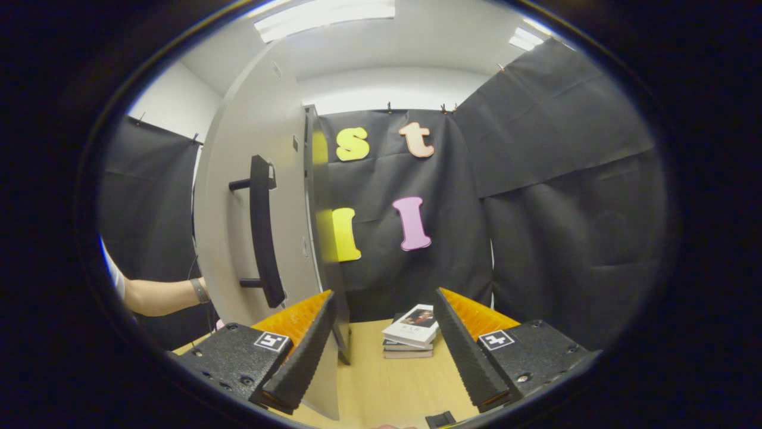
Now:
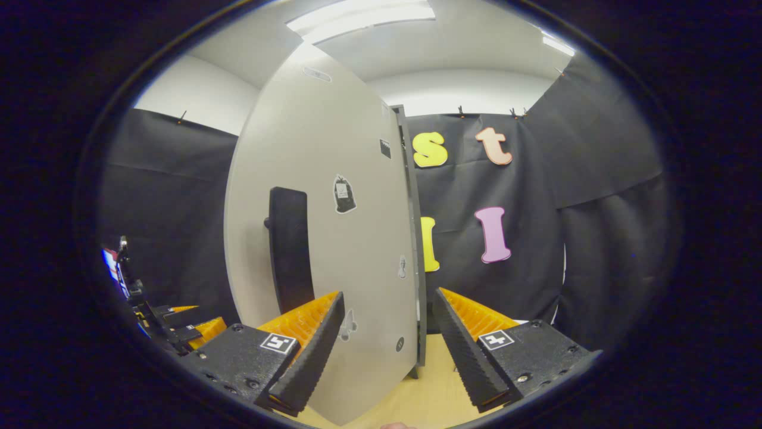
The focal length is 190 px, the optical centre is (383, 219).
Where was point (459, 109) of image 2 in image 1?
[388, 105]
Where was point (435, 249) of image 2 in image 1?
[355, 238]
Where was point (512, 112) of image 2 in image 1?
[442, 107]
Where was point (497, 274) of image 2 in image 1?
[419, 262]
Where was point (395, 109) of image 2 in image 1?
[306, 109]
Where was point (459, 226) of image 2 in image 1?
[378, 216]
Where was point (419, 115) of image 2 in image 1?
[346, 111]
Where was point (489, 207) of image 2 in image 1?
[406, 197]
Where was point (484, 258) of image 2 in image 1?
[404, 246]
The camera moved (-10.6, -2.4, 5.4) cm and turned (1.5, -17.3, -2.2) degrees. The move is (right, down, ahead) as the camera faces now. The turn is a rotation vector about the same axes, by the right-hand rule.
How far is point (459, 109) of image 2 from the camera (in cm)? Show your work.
In image 1: (388, 105)
Lens distortion: too large to triangulate
Depth ≈ 94.7 cm
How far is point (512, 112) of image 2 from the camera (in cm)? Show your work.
In image 1: (442, 107)
Lens distortion: too large to triangulate
Depth ≈ 81.0 cm
